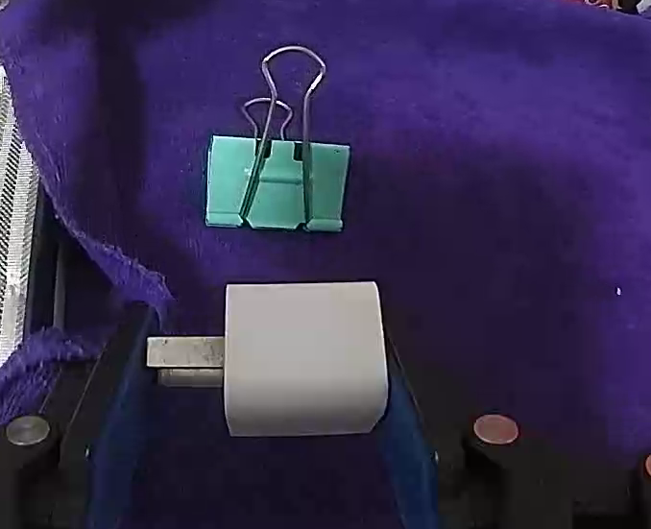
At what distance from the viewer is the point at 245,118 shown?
0.193 m

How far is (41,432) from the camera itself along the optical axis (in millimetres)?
75

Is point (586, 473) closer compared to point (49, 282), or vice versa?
point (586, 473)

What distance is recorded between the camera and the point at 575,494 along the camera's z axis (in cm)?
7.4

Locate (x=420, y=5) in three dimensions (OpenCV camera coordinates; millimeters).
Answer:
(39, -99, 212)

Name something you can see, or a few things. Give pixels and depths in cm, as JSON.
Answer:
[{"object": "purple towel", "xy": [509, 174], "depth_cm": 21.5}, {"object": "white charger plug", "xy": [302, 371], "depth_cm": 10.1}]

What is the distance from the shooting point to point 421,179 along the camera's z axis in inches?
7.96

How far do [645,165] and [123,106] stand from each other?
0.223 meters

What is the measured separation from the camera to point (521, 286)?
19.4 centimetres

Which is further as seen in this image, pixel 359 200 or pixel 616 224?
pixel 616 224

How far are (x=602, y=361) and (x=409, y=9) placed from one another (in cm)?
14.9

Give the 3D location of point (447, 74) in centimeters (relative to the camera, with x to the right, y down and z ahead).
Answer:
(5.1, -7.5, 22.7)

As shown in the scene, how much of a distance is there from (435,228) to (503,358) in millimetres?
49

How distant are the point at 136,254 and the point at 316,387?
7.7 centimetres

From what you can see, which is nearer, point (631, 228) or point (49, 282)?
point (49, 282)

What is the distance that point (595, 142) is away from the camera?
23.8 cm

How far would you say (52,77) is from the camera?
0.146 meters

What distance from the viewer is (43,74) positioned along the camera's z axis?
0.146m
